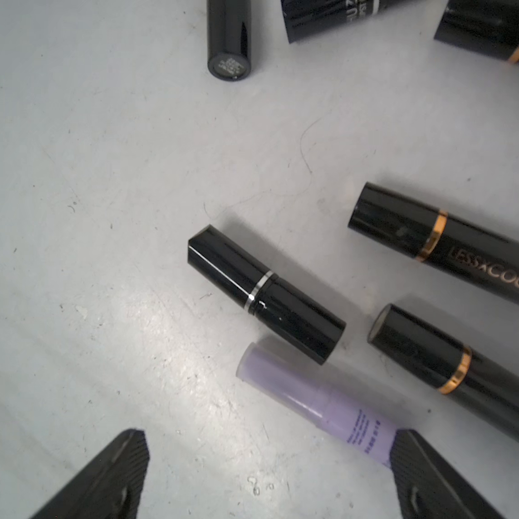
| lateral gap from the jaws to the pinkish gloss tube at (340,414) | Right by 2.8cm |
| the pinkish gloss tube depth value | 12.3cm |
